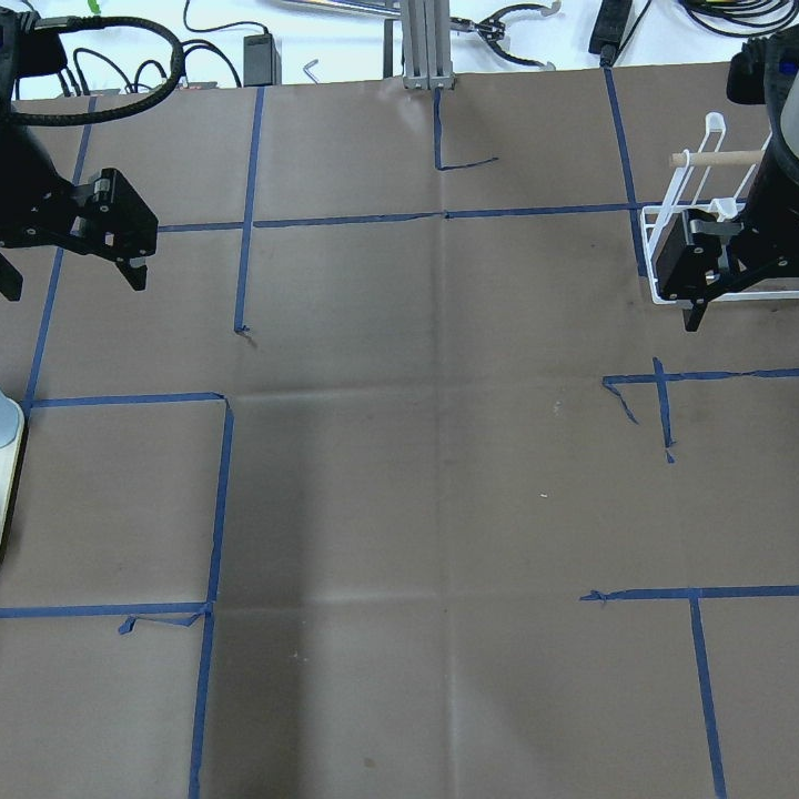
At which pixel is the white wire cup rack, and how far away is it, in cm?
(709, 182), 97.5 cm
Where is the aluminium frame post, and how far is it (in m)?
(426, 60), 1.027 m
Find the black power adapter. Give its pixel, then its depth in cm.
(261, 59), 121.2 cm
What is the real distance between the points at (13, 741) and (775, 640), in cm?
74.3
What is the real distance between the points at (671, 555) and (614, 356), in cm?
23.4
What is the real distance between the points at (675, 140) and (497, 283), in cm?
31.6
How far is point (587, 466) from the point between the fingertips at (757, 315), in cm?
32.9
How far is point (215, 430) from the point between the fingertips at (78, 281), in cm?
33.1
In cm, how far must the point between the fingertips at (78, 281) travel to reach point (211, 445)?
33.4
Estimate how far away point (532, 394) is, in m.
0.873
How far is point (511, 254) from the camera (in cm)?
95.1
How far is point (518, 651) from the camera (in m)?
0.764
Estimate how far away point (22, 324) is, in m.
0.951
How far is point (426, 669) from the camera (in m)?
0.762
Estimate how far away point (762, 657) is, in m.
0.746
